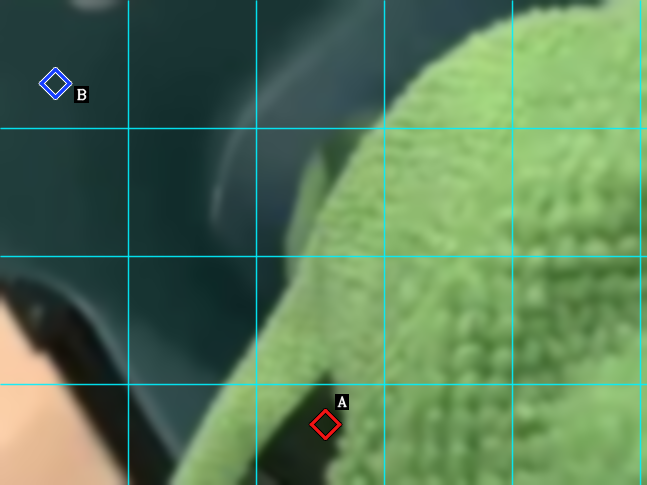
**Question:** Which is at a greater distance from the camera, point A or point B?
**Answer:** point B

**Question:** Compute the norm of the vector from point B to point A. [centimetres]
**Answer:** 15.1

